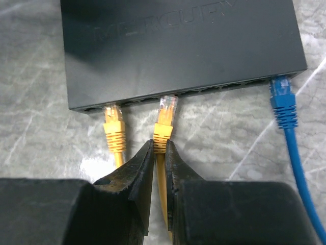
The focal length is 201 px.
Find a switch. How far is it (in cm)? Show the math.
Pixel: (178, 45)
Edge pixels: (64, 57), (300, 39)
Apparent size = sqrt((300 - 64)**2 + (57 - 39)**2) = 237 px
Physical size ~ 15.8 cm
Distance = focal length * physical size / apparent size = 201 * 15.8 / 237 = 13.4 cm
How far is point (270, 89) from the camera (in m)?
0.136
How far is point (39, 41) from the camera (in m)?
0.177
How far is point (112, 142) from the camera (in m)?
0.145
